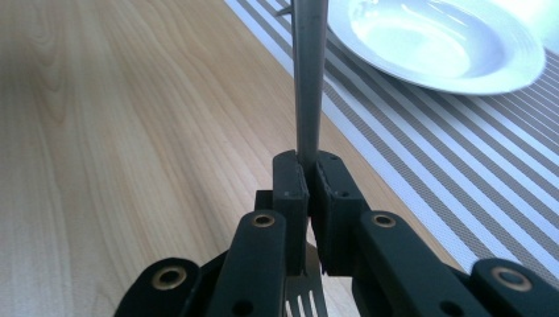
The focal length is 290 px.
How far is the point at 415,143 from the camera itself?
0.24m

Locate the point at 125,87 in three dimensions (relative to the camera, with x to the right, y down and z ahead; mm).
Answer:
(-137, -63, 255)

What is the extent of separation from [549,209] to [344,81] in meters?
0.19

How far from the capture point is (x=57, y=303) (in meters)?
0.15

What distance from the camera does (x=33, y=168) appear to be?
0.664 ft

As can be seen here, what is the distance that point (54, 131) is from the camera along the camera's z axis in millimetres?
222

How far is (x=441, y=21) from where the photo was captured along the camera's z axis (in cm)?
33.2

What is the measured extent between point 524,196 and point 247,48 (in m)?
0.27

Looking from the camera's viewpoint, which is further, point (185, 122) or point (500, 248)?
point (185, 122)

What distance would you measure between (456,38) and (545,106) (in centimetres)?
11.1

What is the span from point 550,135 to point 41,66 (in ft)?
1.52

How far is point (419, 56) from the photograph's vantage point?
0.995ft

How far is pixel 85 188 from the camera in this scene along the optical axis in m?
0.20

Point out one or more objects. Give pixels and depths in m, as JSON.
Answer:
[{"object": "fork", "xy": [309, 73], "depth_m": 0.073}]

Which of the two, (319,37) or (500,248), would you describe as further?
(500,248)

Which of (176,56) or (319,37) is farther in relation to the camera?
(176,56)

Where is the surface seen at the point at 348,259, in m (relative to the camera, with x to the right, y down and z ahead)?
(0.020, 0.029, 0.081)

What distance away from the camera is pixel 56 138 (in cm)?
21.9
